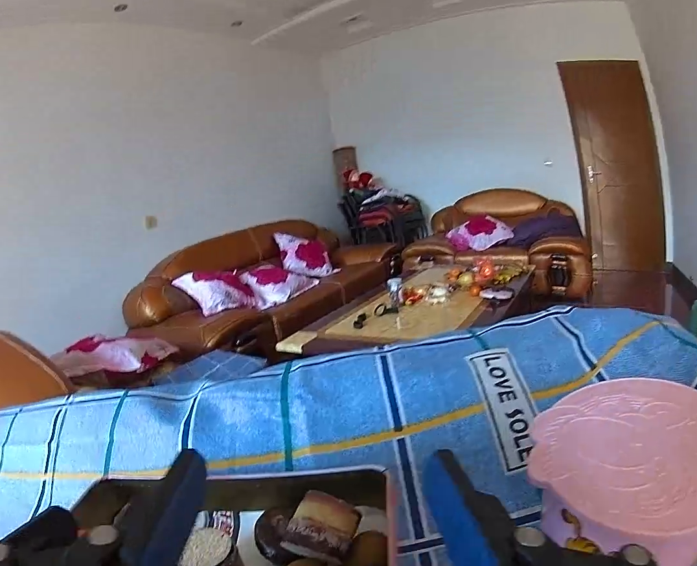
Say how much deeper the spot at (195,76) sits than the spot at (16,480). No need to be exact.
approx. 2.7 m

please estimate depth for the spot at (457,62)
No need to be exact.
approx. 3.7 m

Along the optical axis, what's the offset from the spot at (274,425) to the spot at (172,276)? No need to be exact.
approx. 2.2 m

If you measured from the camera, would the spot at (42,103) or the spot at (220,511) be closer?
the spot at (220,511)

